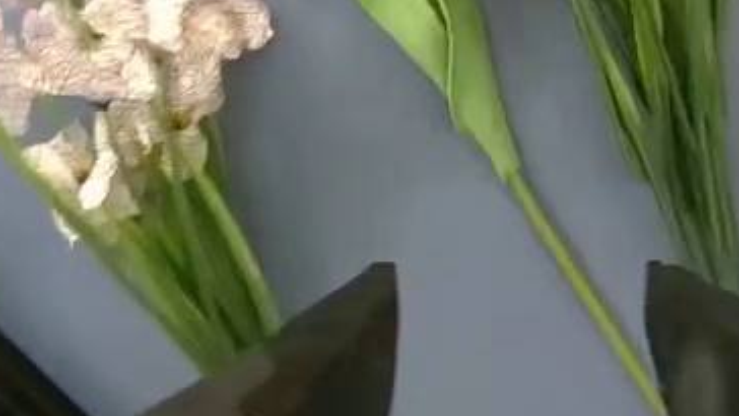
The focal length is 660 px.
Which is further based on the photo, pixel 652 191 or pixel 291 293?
pixel 291 293

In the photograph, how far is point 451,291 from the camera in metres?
0.222

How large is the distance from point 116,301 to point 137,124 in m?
0.099

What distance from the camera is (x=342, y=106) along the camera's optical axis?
0.215m

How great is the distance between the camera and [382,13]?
7.45 inches

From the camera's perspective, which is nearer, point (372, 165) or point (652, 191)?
point (652, 191)

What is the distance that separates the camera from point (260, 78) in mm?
221

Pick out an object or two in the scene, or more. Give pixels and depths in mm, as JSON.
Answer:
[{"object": "white sprig", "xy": [116, 29], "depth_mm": 189}]

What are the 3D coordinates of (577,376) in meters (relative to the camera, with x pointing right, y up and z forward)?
(0.070, -0.057, 0.216)

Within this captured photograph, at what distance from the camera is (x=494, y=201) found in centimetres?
20.8

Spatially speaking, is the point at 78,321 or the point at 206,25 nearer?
the point at 206,25

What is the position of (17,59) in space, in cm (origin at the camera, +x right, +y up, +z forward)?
(-8.9, 3.8, 18.0)

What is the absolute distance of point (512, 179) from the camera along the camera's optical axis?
20.1 cm

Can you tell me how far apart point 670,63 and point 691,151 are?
2.7 cm

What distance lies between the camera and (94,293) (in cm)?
26.5

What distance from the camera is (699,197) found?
183 millimetres

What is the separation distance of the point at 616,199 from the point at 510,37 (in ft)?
0.196

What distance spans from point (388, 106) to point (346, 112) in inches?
0.57
